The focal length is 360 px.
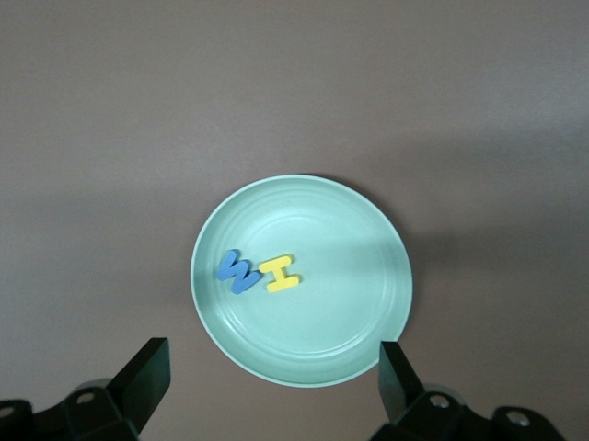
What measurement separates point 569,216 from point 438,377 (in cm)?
18.4

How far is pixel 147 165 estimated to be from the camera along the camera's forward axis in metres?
0.347

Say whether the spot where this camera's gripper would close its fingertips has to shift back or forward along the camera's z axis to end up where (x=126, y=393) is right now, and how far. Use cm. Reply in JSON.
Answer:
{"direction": "back", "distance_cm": 5.0}

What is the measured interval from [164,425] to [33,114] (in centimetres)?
36.2

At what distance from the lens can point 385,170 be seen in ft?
1.022

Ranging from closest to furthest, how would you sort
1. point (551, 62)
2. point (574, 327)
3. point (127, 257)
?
point (551, 62), point (574, 327), point (127, 257)

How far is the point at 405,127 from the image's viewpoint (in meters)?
0.302

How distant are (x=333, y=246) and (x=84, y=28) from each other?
0.311 meters

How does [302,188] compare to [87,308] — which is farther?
[87,308]

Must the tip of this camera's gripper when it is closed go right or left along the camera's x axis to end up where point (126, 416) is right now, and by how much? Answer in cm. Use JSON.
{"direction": "left", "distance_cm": 4.4}

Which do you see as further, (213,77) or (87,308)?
(87,308)

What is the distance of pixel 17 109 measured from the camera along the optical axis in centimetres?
35.8

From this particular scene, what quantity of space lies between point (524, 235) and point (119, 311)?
404 mm

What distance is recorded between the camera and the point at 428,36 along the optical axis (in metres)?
0.287

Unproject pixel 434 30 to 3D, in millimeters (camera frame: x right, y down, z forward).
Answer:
(111, -156, 285)

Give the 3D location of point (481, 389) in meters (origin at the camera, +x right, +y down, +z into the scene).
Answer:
(0.174, 0.156, 0.334)

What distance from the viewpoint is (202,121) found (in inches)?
12.99

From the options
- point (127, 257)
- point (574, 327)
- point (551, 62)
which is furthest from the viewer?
point (127, 257)

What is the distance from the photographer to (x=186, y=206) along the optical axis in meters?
0.348

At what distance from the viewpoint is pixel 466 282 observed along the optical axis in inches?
12.52

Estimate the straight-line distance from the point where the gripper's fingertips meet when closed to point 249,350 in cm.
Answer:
19.9

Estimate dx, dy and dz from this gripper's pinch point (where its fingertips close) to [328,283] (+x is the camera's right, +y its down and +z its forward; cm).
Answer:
(3.9, -0.7, 17.0)

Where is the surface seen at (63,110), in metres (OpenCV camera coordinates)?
(-0.232, -0.113, 0.351)

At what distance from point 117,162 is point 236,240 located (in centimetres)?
14.4

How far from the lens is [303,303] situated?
0.342 metres

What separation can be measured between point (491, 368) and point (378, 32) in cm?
31.6

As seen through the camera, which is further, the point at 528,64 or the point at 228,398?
the point at 228,398
